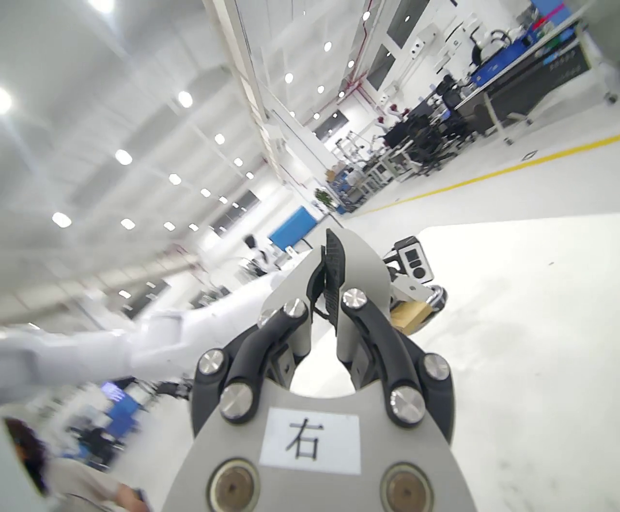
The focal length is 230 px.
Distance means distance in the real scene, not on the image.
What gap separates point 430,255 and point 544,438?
419 mm

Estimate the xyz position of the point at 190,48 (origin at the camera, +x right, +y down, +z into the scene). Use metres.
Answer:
(-1.486, -2.473, 2.655)

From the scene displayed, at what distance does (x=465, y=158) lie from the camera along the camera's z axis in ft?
10.562

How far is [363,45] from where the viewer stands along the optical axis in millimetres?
5277

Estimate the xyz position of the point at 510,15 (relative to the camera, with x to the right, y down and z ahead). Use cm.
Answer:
(376.0, -436.7, 371.1)

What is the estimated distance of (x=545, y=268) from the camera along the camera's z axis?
29.3 centimetres

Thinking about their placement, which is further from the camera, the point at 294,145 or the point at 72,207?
the point at 294,145

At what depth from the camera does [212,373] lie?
6.7 cm

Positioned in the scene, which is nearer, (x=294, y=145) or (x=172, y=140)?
(x=172, y=140)

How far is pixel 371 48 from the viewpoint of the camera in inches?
210.12

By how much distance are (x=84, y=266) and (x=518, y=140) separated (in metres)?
6.753

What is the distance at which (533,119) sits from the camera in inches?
93.36

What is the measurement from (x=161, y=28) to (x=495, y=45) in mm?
3964

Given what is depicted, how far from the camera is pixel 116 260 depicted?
4585 millimetres

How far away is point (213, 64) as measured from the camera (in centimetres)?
305.9

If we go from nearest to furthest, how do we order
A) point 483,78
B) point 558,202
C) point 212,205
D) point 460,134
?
point 558,202, point 483,78, point 460,134, point 212,205

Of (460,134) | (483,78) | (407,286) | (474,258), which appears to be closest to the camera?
(407,286)

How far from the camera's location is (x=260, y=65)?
3505mm

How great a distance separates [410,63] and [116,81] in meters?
6.248

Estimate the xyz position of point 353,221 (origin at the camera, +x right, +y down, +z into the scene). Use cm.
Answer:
(105.7, -63.5, 562.6)

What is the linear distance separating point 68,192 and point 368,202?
233.40 inches

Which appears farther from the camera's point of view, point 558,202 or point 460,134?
point 460,134

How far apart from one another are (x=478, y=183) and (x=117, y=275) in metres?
6.559
